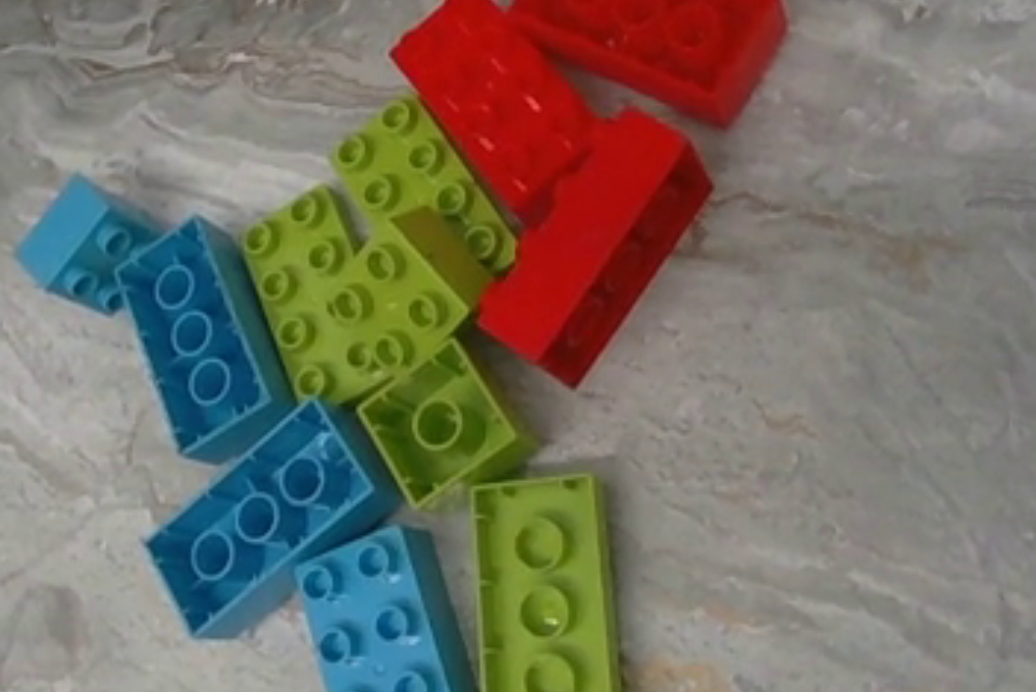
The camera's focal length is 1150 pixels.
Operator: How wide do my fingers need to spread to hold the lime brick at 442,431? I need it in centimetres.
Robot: Around 3.2 cm.
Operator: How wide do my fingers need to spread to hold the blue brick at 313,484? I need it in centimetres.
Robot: Around 3.0 cm.
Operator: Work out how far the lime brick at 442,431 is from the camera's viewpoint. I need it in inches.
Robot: Around 11.6 in.
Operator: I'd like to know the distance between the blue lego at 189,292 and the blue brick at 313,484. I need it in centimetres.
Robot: Around 7.2 cm.
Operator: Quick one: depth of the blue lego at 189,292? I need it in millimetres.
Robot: Around 337 mm.
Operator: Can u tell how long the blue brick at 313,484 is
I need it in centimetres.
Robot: Around 6.7 cm.
